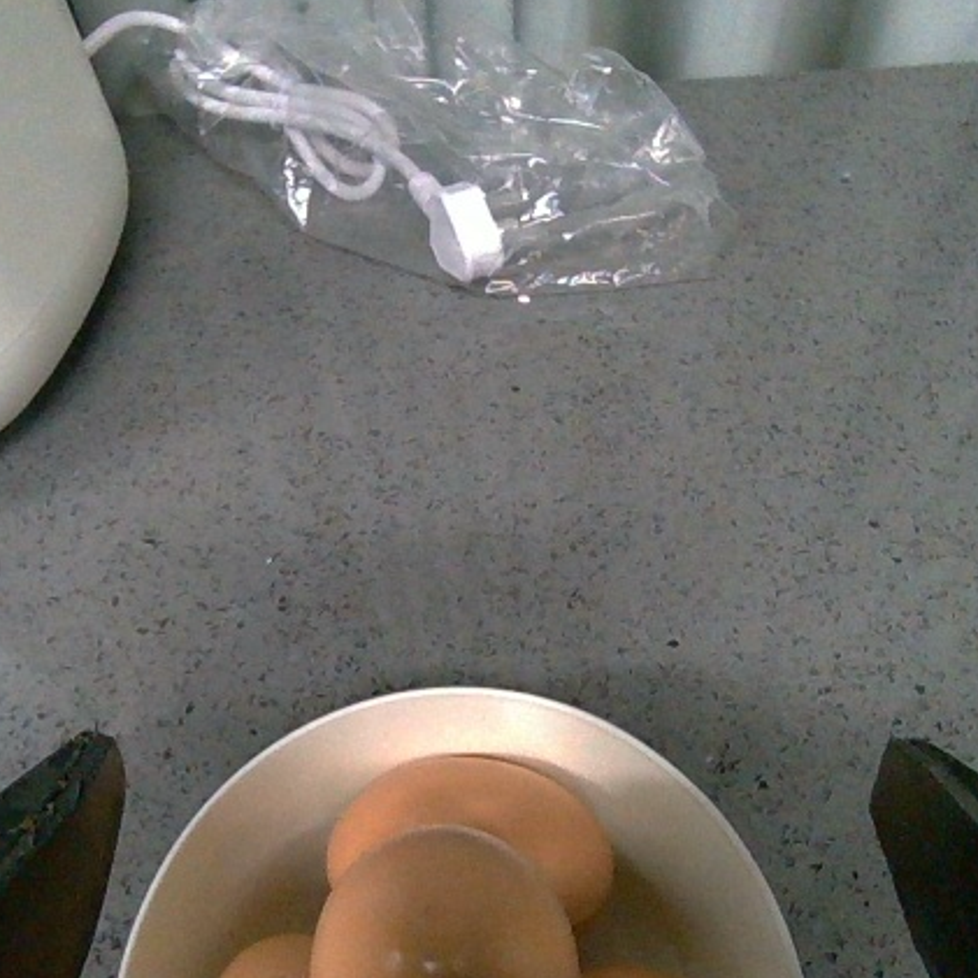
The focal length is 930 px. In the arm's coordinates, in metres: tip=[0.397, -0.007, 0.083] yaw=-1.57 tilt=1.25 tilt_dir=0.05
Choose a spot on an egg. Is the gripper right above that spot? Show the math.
Egg: at (447, 955)
Going straight down, the gripper lands at: (504, 910)
Error right in the picture ≈ -0.009 m
Error up in the picture ≈ -0.006 m
Picture right, in the arm's axes = (cos(yaw), sin(yaw)) = (cos(-1.57), sin(-1.57)) = (0.001, -1.000)
Picture up, in the arm's axes = (-sin(yaw), cos(yaw)) = (1.000, 0.001)
Move = error right × picture right + error up × picture up = -0.009 × (0.001, -1.000) + (-0.006) × (1.000, 0.001) = (-0.006, 0.009) m
Goal = tip + move = (0.397, -0.007) + (-0.006, 0.009) = (0.391, 0.002) m
Length of the move = √((-0.006)² + 0.009²) = 0.011 m
Lined up (within 0.02 m)? 0.011 < 0.02, so yes
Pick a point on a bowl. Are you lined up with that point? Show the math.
Bowl: at (691, 909)
Going straight down, the gripper lands at: (504, 910)
Error right in the picture ≈ 0.033 m
Error up in the picture ≈ 0.015 m
Picture right, in the arm's axes = (cos(yaw), sin(yaw)) = (cos(-1.57), sin(-1.57)) = (0.001, -1.000)
Picture up, in the arm's axes = (-sin(yaw), cos(yaw)) = (1.000, 0.001)
Move = error right × picture right + error up × picture up = 0.033 × (0.001, -1.000) + 0.015 × (1.000, 0.001) = (0.015, -0.033) m
Goal = tip + move = (0.397, -0.007) + (0.015, -0.033) = (0.412, -0.040) m
Length of the move = √(0.015² + (-0.033)²) = 0.036 m
Lined up (within 0.02 m)? 0.036 ≥ 0.02, so no
